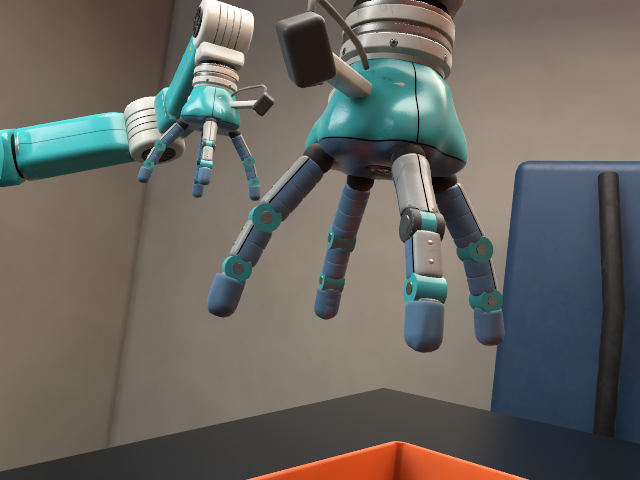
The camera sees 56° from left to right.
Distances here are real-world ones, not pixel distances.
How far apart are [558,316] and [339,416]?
0.841 metres

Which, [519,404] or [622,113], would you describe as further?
[622,113]

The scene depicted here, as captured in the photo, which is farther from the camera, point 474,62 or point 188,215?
point 188,215

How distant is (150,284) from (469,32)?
197.0 centimetres

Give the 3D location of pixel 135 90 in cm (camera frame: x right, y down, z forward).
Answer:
(-96.1, -77.9, 310.6)

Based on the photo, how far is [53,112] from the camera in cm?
271.2

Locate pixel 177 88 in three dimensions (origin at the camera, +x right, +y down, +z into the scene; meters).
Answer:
(-0.214, -0.228, 0.897)

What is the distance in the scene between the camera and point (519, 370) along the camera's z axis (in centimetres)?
163.2

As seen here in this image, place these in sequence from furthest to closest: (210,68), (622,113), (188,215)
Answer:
(188,215)
(622,113)
(210,68)

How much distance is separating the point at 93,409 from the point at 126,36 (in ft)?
6.239

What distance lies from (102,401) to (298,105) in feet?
5.918

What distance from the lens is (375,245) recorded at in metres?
2.503

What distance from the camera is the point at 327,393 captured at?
8.295ft

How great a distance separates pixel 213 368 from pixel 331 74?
8.986 ft

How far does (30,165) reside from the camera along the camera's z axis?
3.215ft

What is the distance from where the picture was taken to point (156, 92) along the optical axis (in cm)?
323.0

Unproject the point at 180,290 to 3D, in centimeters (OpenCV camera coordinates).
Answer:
(-70.5, 25.5, 301.3)

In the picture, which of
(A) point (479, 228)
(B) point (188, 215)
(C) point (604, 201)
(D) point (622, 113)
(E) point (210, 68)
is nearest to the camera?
(A) point (479, 228)

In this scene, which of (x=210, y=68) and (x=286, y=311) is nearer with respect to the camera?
(x=210, y=68)

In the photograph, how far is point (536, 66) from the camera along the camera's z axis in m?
2.260

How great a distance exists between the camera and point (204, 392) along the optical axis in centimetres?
285.6

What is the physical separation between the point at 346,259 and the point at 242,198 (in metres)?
2.557

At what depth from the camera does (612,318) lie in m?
1.426
